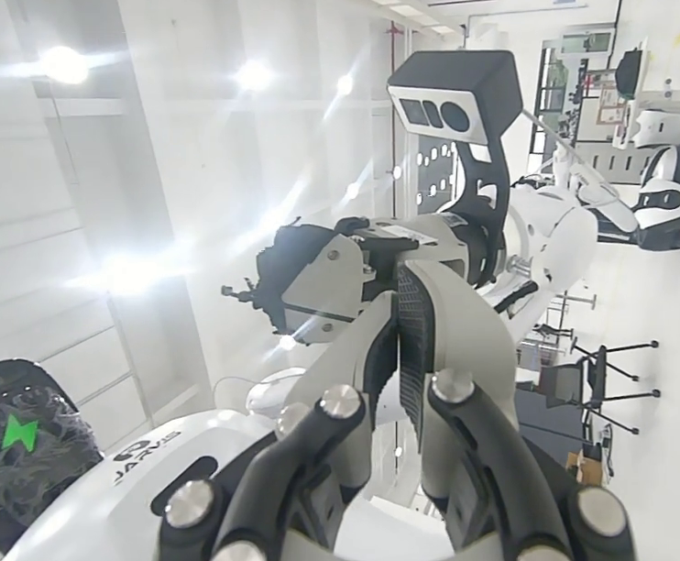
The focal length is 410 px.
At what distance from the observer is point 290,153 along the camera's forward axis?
18.366 ft

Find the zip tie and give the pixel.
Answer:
(236, 291)

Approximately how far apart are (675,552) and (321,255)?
9.796 ft

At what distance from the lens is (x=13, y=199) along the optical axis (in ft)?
12.290

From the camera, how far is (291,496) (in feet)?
0.237

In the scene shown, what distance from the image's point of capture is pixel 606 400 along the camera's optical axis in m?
3.101

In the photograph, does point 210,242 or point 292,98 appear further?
point 292,98

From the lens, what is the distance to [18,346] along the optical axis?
391.3 centimetres

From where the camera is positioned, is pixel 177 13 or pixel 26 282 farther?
pixel 177 13

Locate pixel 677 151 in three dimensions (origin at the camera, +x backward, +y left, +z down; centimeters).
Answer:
(-220.0, -204.0, -77.5)

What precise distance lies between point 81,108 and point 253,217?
76.58 inches

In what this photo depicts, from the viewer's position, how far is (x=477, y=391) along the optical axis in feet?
0.266

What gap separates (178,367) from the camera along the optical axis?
17.111 feet

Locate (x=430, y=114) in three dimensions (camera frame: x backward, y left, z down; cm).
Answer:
(-21.2, -4.9, -8.7)

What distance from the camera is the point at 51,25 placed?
394.9 centimetres

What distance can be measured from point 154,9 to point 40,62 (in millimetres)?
1114

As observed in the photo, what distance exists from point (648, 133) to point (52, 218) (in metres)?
4.865

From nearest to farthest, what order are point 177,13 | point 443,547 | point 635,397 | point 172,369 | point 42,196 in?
point 443,547, point 635,397, point 42,196, point 177,13, point 172,369
